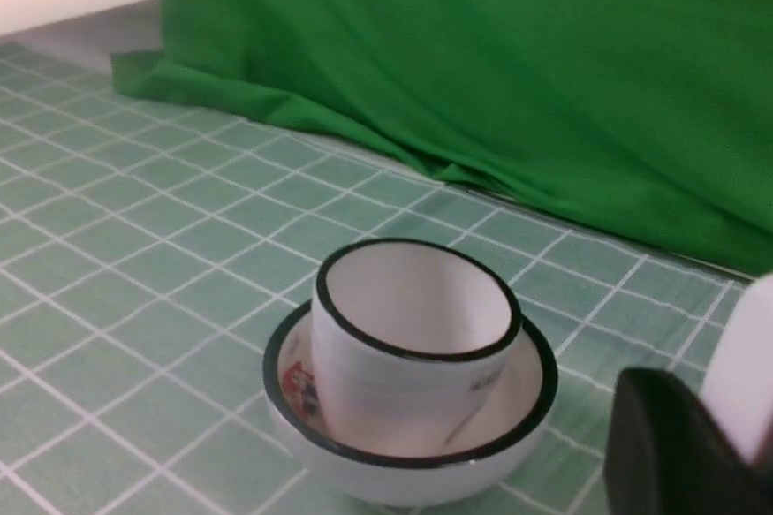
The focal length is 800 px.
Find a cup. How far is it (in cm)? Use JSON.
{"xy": [415, 311], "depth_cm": 32.5}
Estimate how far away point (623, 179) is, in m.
0.488
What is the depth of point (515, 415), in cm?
29.1
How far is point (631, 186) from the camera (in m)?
0.485
